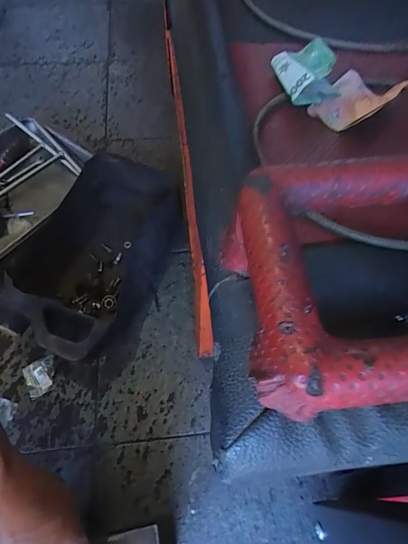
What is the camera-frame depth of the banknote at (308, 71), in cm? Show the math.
Opposite edges: (277, 79), (336, 55)
Actual size parallel to the image plane ~ 5.4 cm
Size in pixels = sqrt((336 - 277)**2 + (79 - 55)**2) = 64 px
Focal length ~ 360 px
Distance = focal length * actual size / size in pixels = 360 * 5.4 / 64 = 30.4 cm
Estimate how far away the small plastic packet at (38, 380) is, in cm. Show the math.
Opposite edges: (35, 360), (46, 393)
Actual size parallel to the image plane ~ 4.9 cm
Size in pixels = sqrt((46 - 35)**2 + (393 - 360)**2) = 35 px
Distance = focal length * actual size / size in pixels = 360 * 4.9 / 35 = 50.4 cm
